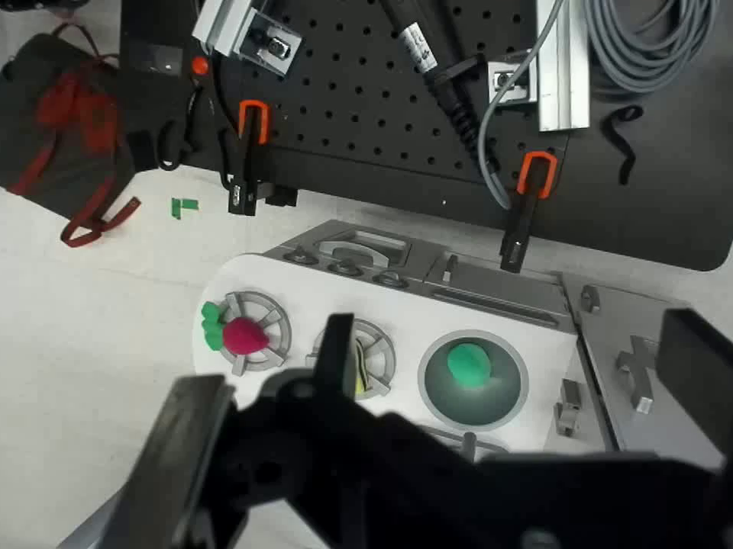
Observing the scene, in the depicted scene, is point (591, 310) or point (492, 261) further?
point (492, 261)

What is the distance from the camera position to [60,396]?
1767 millimetres

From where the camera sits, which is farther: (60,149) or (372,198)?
(60,149)

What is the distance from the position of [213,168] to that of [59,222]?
119.7 cm

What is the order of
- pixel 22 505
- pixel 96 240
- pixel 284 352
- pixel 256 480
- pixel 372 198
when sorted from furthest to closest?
pixel 22 505, pixel 96 240, pixel 284 352, pixel 372 198, pixel 256 480

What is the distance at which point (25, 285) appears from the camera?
169.4cm

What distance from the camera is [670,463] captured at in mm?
91

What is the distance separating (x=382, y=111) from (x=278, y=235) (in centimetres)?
89.6

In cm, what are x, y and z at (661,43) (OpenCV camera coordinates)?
(23.4, -18.4, 42.8)

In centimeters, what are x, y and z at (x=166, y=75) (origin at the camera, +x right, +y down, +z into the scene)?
(-20.4, -20.6, 59.7)

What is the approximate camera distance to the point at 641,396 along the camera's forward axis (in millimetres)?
551

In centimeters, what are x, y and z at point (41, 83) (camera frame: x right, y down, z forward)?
(-68.8, -40.7, 125.6)

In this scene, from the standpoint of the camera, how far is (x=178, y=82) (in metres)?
0.596

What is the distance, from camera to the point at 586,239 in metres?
0.509

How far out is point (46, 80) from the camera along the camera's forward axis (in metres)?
1.251

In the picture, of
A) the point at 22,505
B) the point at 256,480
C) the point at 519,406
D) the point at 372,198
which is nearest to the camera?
the point at 256,480

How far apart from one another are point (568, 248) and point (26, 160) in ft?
4.040

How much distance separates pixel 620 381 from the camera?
613 millimetres

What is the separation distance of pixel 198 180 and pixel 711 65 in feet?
3.954

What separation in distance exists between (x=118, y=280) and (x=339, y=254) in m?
0.889

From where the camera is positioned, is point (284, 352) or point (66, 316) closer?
point (284, 352)

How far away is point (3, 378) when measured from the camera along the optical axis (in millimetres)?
1813

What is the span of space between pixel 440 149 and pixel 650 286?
2.691 feet
